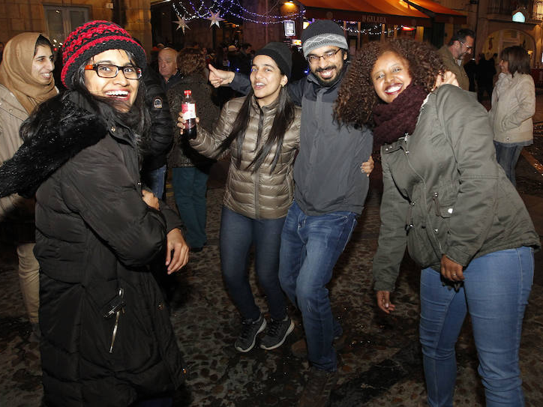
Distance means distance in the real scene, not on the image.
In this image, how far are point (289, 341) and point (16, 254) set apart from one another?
3.34 metres

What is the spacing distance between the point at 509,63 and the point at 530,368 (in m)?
4.34

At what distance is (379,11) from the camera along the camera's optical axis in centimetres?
1816

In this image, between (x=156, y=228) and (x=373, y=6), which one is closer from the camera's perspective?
(x=156, y=228)

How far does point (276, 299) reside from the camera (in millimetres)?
3436

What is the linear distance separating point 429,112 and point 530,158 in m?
9.66

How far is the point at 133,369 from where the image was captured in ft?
6.26

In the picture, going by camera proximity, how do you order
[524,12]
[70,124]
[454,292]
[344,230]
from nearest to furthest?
[70,124]
[454,292]
[344,230]
[524,12]

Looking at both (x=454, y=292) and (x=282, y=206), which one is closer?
(x=454, y=292)

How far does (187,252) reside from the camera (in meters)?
2.15

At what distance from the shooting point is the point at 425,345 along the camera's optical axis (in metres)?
2.54

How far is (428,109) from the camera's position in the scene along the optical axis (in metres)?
2.22

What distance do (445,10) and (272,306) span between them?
72.4ft

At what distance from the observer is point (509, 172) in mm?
6388

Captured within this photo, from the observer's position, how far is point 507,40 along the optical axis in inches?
1343

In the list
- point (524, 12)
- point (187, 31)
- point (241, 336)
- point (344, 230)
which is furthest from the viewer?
point (524, 12)

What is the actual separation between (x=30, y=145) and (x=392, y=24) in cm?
1957

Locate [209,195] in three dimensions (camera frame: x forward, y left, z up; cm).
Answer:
(738, 97, 13)

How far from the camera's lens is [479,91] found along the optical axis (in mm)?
23038

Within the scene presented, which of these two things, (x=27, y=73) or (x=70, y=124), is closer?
(x=70, y=124)

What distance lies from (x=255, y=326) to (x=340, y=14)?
1499cm

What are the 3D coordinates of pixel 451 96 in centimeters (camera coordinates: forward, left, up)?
(218, -83, 49)

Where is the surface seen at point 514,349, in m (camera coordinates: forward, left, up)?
(2.19, -1.12, -0.68)
